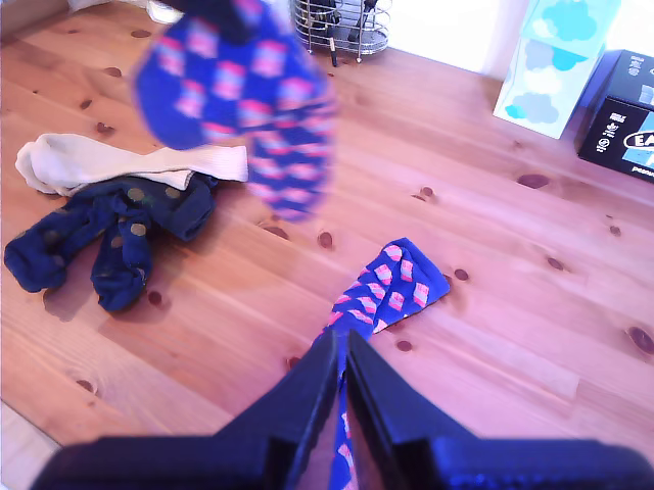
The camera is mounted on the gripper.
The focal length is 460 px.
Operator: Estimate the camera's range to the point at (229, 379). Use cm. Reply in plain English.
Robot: The point at (229, 379) appears at a camera distance of 40.5 cm.
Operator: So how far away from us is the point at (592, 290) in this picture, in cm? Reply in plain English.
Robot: Relative to the camera, the point at (592, 290) sits at a depth of 48.1 cm.
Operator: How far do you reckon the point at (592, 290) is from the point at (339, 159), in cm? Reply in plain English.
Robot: Measured point to point, the point at (592, 290) and the point at (339, 159) are 33.0 cm apart.
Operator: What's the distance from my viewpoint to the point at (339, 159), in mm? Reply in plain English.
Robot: In this image, the depth of the point at (339, 159) is roughly 606 mm.
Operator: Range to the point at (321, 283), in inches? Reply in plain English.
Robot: From the viewpoint of this photo, the point at (321, 283) is 18.7 in away.
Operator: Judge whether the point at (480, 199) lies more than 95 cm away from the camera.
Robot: no
